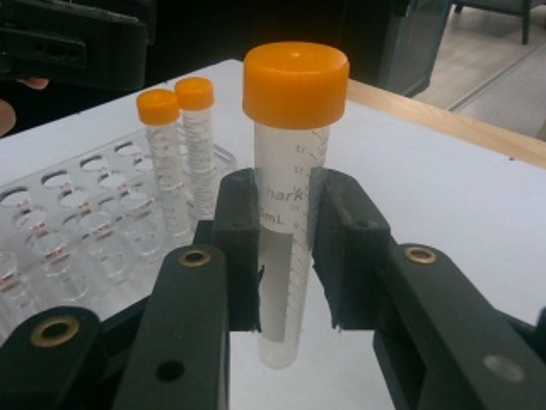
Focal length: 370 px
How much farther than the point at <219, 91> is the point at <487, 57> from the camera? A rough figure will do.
The point at <487, 57> is 2.21 meters farther back.

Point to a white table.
<497, 224>

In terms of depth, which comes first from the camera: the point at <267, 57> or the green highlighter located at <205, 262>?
I'd need a view that shows the green highlighter, and this one doesn't.

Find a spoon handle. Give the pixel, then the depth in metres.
This photo doesn't show any spoon handle.

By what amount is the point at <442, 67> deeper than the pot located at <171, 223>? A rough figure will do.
I can't answer that: there isn't a pot in the photo.

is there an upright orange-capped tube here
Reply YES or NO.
YES

